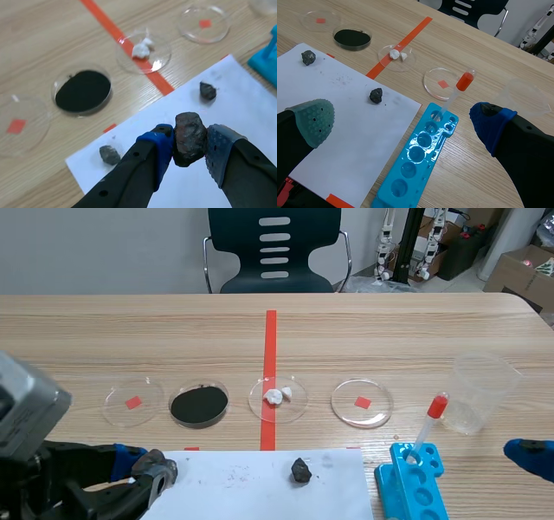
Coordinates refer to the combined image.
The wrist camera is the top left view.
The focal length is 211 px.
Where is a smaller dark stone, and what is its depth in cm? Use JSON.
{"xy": [208, 90], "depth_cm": 29.3}
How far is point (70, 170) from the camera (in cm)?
26.1
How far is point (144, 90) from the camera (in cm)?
31.1
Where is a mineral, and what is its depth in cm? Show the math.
Location: (189, 133)
Opposite edges: (189, 165), (191, 112)
Size in pixels = √((191 - 189)² + (165 - 112)²) = 53 px
Actual size ≈ 3.8 cm
Depth = focal length × actual size / size in pixels = 211 × 3.8 / 53 = 15.1 cm
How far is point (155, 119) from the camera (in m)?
0.292
